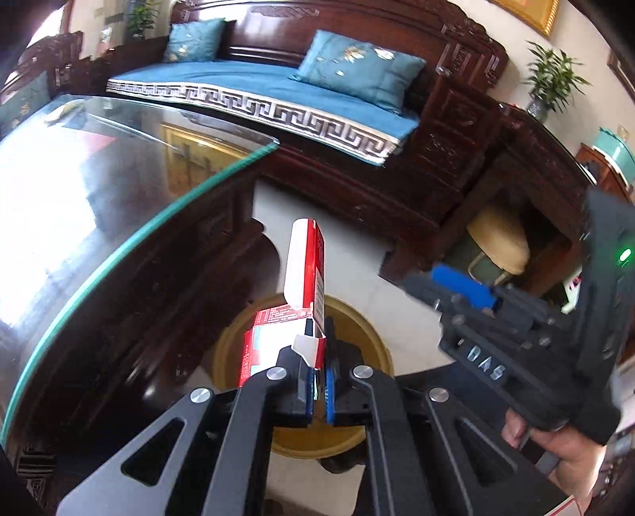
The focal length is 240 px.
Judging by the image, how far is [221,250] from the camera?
305 millimetres

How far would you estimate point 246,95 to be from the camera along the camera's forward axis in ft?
1.968

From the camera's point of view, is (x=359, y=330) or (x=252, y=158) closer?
(x=252, y=158)

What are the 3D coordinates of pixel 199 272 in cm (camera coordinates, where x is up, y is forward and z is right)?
(-0.9, 27.9, -15.0)

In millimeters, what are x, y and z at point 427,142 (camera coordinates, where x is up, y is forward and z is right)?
(309, 517, 274)

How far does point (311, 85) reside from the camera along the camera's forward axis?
81.3 cm

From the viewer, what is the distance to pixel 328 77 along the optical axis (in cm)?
77.1

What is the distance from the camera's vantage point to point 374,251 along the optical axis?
92.4cm

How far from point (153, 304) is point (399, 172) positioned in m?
0.626

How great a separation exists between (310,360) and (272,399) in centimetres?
2.5

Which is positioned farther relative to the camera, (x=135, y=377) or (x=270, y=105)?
(x=270, y=105)

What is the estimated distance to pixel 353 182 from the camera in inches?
26.48

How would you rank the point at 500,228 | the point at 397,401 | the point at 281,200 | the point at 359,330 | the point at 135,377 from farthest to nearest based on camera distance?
the point at 281,200
the point at 500,228
the point at 359,330
the point at 135,377
the point at 397,401

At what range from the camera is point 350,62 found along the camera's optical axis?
2.367 ft

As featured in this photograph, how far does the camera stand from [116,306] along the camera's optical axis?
0.154 m

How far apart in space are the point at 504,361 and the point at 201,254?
0.297m

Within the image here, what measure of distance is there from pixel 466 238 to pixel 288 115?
755mm

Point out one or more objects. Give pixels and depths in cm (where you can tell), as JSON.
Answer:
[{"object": "round yellow plastic trash bin", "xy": [373, 341], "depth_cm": 41.2}, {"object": "glass-topped dark wooden coffee table", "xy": [131, 191]}]
